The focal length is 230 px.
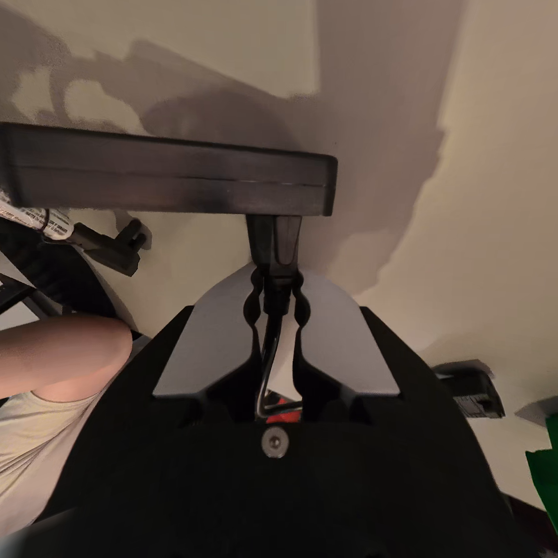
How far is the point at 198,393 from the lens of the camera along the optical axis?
63 mm

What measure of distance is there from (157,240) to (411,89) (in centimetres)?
20.5

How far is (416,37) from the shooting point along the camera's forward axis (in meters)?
0.083

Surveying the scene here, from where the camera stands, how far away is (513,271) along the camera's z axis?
0.127m

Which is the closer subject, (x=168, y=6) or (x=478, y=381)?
(x=168, y=6)

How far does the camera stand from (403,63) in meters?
0.089

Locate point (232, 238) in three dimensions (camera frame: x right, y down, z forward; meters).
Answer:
(-0.036, -0.031, 0.180)

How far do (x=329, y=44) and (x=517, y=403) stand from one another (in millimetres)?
292

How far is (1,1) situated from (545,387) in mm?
414

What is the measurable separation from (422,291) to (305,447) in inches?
5.60

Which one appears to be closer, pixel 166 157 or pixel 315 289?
pixel 166 157

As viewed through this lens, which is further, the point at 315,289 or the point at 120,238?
the point at 120,238

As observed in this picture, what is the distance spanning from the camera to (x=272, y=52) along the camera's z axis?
3.89 inches

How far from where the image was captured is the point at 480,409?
0.612ft

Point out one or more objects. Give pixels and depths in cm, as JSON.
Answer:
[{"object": "power strip", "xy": [169, 175], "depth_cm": 7.9}, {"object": "plug", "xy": [274, 244], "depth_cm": 10.5}]

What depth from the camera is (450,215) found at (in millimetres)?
119

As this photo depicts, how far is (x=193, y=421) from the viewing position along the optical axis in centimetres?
6.3

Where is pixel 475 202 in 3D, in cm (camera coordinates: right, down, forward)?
(9.4, -3.6, 11.2)
